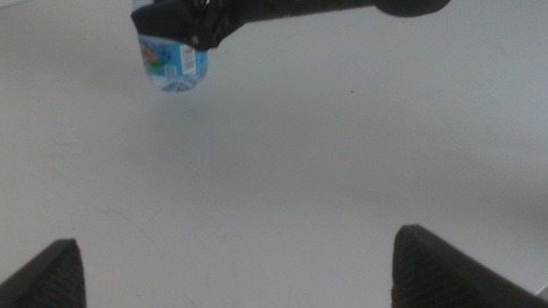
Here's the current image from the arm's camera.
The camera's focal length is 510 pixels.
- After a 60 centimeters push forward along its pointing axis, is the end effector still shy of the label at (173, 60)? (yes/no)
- No
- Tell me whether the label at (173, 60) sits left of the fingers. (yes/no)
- Yes
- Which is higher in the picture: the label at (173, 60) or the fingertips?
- The label at (173, 60)
